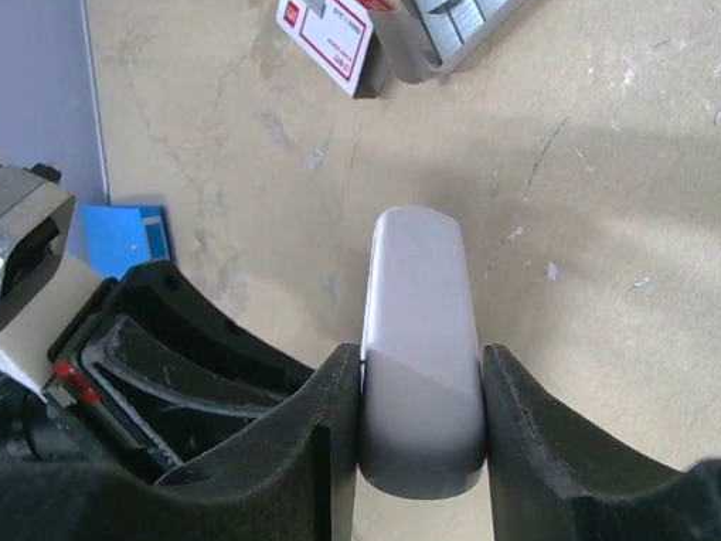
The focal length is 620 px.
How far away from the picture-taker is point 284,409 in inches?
3.90

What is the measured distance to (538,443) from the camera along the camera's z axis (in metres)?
0.083

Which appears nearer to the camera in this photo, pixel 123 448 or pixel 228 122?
pixel 123 448

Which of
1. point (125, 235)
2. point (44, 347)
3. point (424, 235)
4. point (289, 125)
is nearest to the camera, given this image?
point (424, 235)

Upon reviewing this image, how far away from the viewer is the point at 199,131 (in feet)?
1.425

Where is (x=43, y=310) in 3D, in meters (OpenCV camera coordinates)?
(-0.114, 0.015, 0.235)

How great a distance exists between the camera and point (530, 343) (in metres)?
0.247

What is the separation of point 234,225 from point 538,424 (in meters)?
0.356

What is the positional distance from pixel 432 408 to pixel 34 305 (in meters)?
0.171

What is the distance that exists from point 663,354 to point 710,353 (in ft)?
0.053

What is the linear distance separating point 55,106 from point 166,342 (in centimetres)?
47.5

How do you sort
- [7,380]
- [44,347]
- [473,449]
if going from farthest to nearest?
[7,380]
[44,347]
[473,449]

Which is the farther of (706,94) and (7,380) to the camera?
(7,380)

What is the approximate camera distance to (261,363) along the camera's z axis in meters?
0.268

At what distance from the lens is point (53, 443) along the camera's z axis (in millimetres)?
263

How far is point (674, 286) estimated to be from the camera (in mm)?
194

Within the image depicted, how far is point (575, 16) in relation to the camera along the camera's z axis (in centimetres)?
20.4

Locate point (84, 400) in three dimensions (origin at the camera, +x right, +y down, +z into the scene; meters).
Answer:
(-0.101, 0.048, 0.236)

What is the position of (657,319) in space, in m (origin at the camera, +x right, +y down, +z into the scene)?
(0.102, 0.017, 0.201)

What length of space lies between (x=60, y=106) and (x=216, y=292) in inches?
12.17

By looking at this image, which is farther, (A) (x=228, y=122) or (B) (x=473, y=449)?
(A) (x=228, y=122)

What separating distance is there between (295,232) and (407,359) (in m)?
0.246

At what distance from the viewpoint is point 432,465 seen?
0.120 metres
